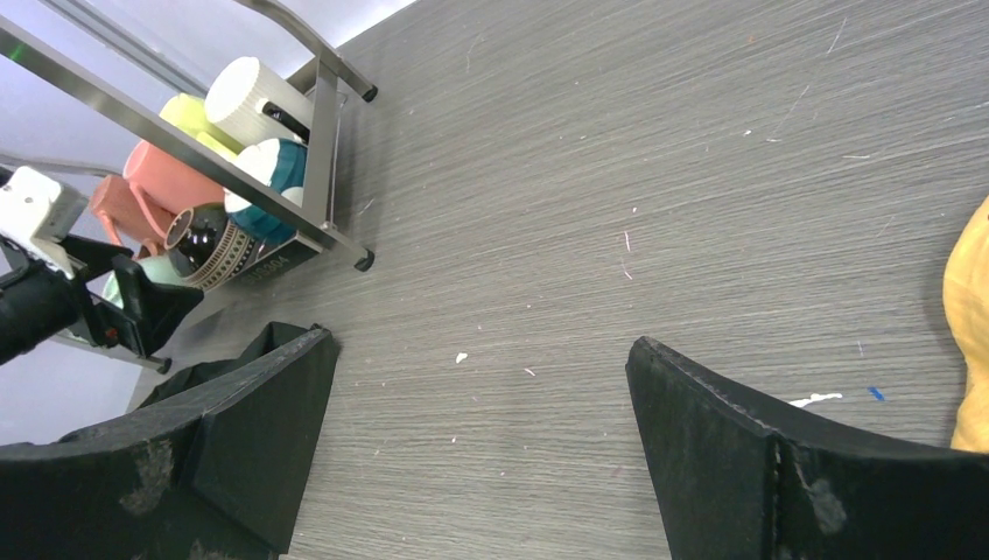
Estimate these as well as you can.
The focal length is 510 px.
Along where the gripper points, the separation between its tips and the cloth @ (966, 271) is 2 inches.
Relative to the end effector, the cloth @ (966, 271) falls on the right.
